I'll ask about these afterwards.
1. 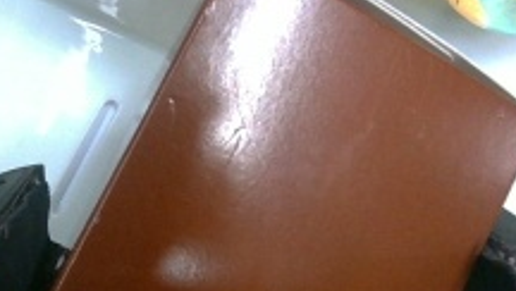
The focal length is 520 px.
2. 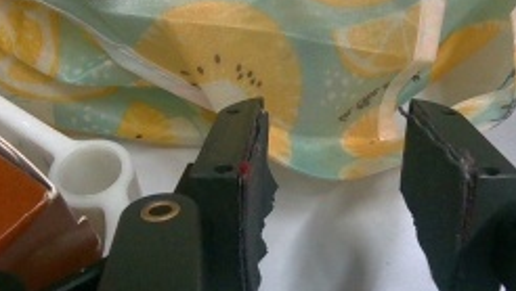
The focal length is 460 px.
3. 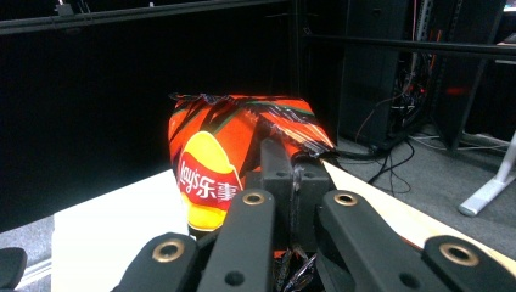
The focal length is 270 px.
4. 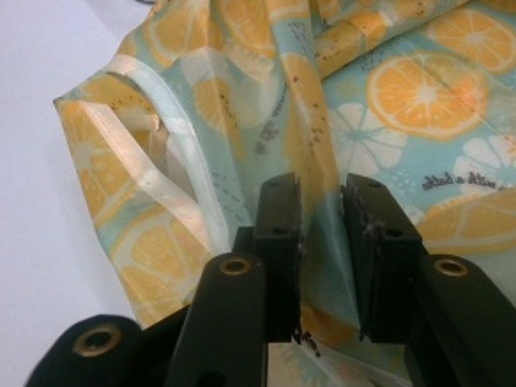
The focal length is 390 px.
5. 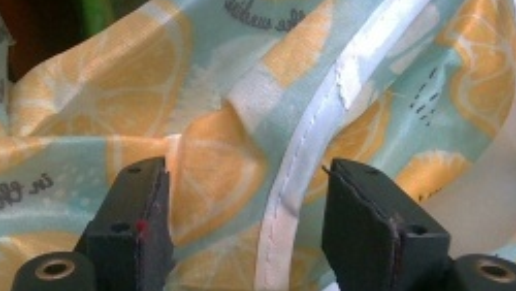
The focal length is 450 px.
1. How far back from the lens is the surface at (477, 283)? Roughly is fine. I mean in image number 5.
I'd estimate 7 centimeters.
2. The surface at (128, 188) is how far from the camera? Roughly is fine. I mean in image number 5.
8 centimeters.
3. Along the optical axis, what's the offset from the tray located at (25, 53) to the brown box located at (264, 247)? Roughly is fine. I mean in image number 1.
-8 centimeters.
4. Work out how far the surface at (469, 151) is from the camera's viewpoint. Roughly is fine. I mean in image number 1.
That's 8 centimeters.
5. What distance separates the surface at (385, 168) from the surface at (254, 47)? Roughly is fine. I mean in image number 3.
Straight line: 107 centimeters.
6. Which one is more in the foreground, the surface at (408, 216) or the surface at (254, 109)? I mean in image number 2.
The surface at (254, 109) is the nearer one.
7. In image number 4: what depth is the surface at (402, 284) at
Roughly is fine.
It's roughly 7 centimeters from the lens.
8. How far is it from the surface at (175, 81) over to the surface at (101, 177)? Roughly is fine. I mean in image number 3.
About 60 centimeters.
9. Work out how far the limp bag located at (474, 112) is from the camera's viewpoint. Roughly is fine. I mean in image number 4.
17 centimeters, roughly.
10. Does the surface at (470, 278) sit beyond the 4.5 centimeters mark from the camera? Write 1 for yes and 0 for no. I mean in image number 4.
1
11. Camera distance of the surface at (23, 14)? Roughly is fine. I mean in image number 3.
Roughly 92 centimeters from the viewpoint.
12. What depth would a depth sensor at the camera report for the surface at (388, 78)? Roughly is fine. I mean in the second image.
Estimated at 10 centimeters.
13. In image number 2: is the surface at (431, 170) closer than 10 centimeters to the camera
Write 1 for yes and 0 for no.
1
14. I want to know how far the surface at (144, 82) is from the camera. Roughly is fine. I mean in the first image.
Depth: 15 centimeters.
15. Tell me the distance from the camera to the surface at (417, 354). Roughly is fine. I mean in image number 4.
It's roughly 7 centimeters from the lens.
